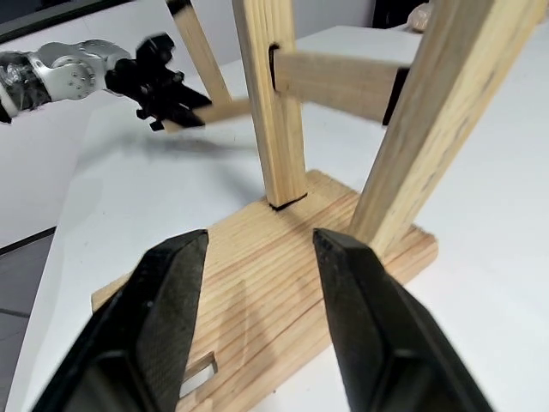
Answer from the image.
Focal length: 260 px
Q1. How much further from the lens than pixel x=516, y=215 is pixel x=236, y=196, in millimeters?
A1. 92

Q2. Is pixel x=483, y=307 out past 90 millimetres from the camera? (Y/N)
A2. Y

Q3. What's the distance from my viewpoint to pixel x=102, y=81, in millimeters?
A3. 354

